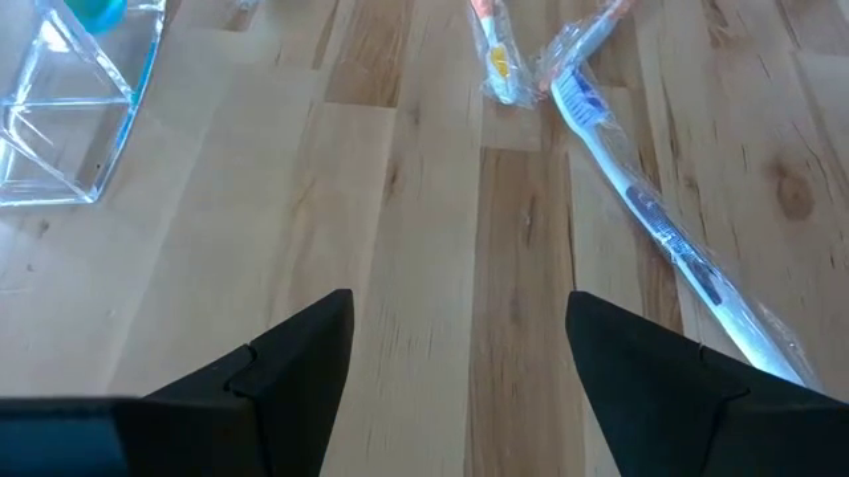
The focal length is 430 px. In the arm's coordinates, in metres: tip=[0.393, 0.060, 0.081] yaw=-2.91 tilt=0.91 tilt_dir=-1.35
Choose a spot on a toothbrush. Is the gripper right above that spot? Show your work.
Toothbrush: at (581, 106)
Going straight down, the gripper lands at: (451, 382)
Gap right in the picture ≈ 0.063 m
Gap up in the picture ≈ 0.119 m
Picture right, in the arm's axes = (cos(yaw), sin(yaw)) = (cos(-2.91), sin(-2.91)) = (-0.973, -0.230)
Picture up, in the arm's axes = (-sin(yaw), cos(yaw)) = (0.230, -0.973)
Move = gap right · picture right + gap up · picture up = 0.063 · (-0.973, -0.230) + 0.119 · (0.230, -0.973) = (-0.034, -0.130) m
New position = tip + move = (0.393, 0.060) + (-0.034, -0.130) = (0.359, -0.070) m
Distance to move = √((-0.034)² + (-0.130)²) = 0.134 m
Lined up (within 0.02 m)? 0.134 ≥ 0.02, so no
